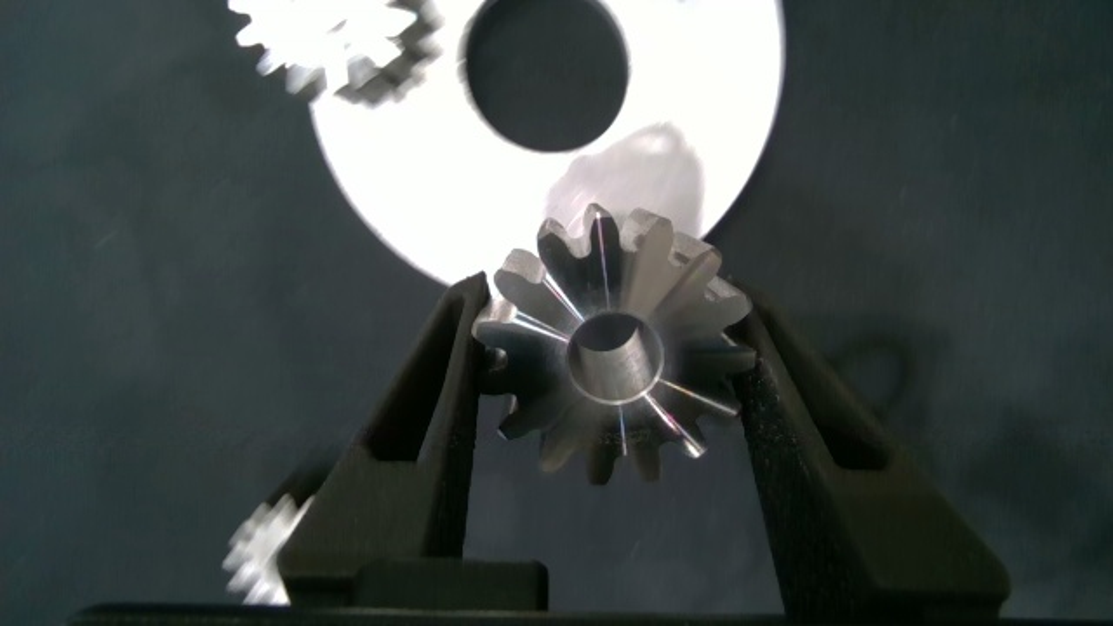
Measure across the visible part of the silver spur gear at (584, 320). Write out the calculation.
Physical size ≈ 4.4 cm
Opposite edges: (509, 255), (697, 417)
Size in the image = √((697 - 509)² + (417 - 255)²) = 248 px
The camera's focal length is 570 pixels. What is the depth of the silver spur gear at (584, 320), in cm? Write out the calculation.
Distance from the camera = focal length × physical size / size in the image = 570 × 4.4 / 248 = 10.1 cm
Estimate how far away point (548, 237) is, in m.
0.096
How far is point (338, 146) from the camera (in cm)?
17.2
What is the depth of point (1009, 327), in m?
0.189
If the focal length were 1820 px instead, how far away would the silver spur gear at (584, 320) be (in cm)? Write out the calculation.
Distance from the camera = focal length × physical size / size in the image = 1820 × 4.4 / 248 = 32.3 cm
